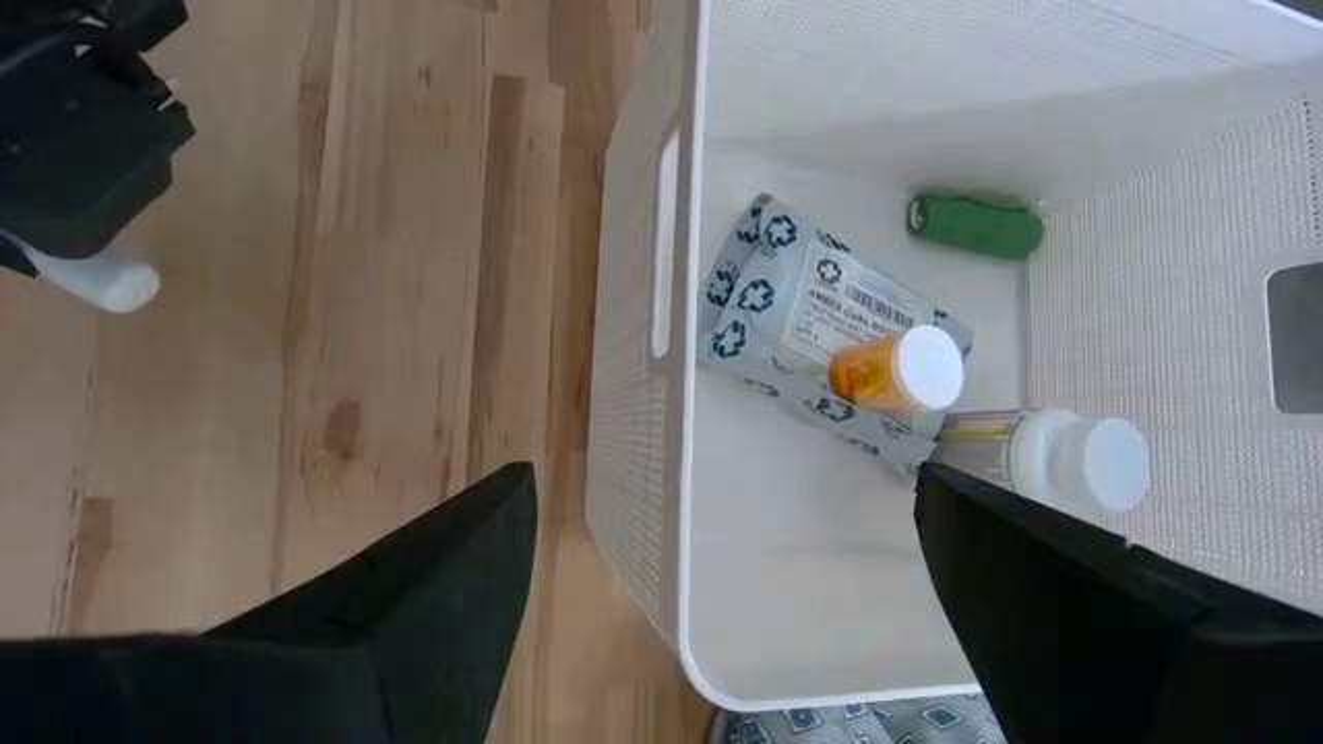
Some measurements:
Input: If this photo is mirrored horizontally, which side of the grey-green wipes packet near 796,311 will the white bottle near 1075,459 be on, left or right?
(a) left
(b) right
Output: (a)
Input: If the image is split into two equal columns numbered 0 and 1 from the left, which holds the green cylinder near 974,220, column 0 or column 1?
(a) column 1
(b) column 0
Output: (a)
